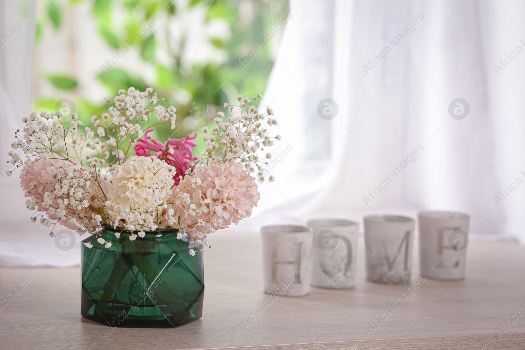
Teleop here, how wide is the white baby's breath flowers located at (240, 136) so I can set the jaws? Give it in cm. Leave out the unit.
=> 8.6
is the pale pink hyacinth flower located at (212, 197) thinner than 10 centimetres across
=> yes
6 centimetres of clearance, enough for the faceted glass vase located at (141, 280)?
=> no
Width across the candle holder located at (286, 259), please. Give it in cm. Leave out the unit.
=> 5.6
